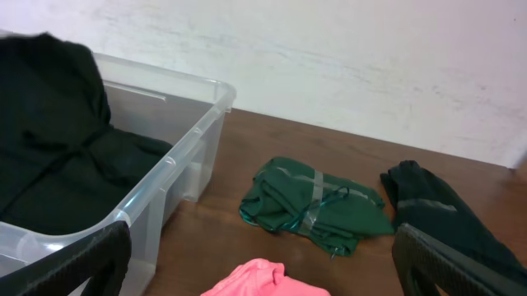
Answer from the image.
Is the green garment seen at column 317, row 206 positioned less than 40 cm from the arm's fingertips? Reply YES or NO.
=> YES
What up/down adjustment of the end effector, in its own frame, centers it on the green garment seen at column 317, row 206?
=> 12.3 cm down
